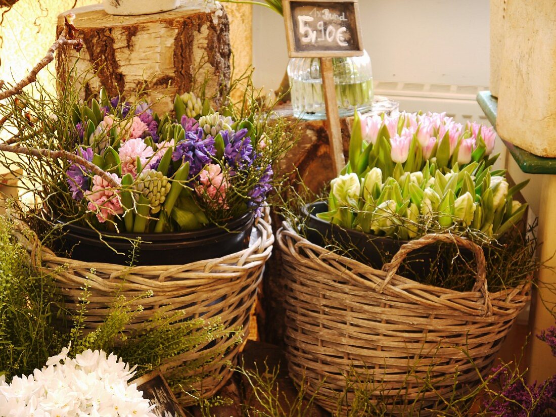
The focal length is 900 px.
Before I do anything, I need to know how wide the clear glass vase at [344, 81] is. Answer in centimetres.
About 17.2 cm
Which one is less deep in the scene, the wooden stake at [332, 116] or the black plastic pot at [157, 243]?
The black plastic pot
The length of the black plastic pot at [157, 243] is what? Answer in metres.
About 0.305 m
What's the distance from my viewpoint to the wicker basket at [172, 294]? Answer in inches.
About 55.4 in
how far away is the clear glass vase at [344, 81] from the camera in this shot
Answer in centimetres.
About 191.4 cm
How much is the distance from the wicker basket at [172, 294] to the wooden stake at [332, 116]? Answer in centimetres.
About 55.8 cm
